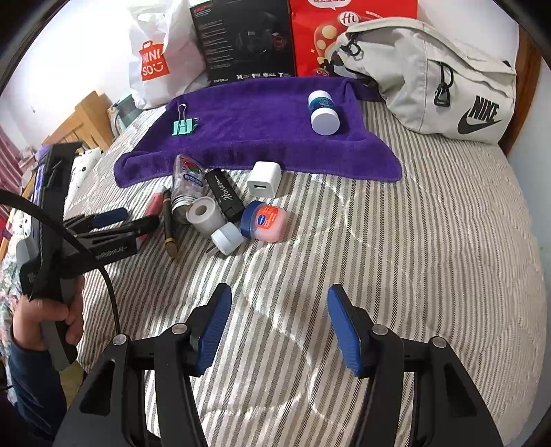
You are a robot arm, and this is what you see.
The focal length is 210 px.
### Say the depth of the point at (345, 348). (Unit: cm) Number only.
7.8

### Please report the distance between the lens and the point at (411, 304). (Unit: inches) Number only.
5.7

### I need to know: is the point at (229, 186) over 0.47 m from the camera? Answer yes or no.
no

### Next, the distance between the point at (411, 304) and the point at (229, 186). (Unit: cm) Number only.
21.0

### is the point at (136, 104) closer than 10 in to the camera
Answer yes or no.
no

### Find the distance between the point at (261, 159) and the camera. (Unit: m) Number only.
0.221

